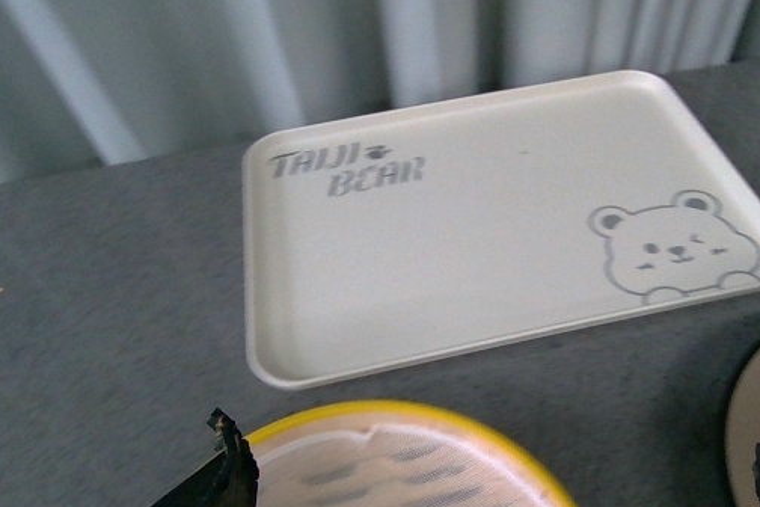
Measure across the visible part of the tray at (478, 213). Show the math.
Physical span ~ 39.1 cm
Edge pixels: (246, 269), (729, 166)
Span in the image = sqrt((729 - 246)**2 + (269 - 166)**2) = 494 px
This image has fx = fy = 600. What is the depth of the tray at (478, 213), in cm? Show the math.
Depth = focal length * physical span / span in the image = 600 * 39.1 / 494 = 47.5 cm
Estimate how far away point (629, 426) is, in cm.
35.2
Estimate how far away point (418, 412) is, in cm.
30.1
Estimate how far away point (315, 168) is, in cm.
54.4
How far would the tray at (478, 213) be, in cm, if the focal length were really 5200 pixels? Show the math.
Depth = focal length * physical span / span in the image = 5200 * 39.1 / 494 = 411.6 cm
